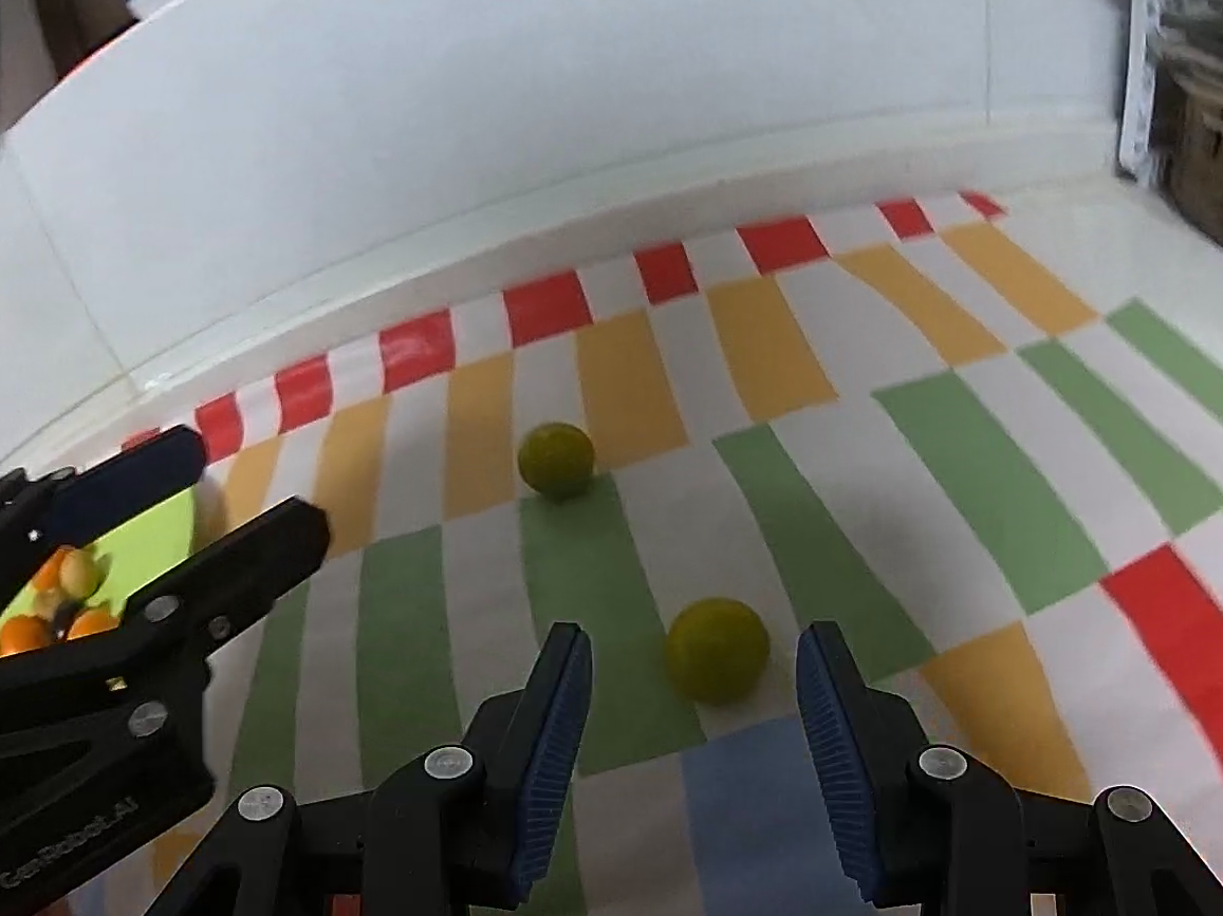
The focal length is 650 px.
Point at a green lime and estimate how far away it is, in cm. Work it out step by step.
Pixel: (716, 641)
Opposite edges: (691, 698), (740, 602)
Apparent size = √((740 - 691)² + (698 - 602)²) = 108 px
Physical size ≈ 3.0 cm
Depth = focal length × physical size / apparent size = 650 × 3.0 / 108 = 18.1 cm
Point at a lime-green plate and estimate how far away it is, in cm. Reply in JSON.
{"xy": [152, 541], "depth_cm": 24.6}
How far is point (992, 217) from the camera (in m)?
0.341
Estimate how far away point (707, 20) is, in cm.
28.1
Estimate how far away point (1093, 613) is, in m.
0.170
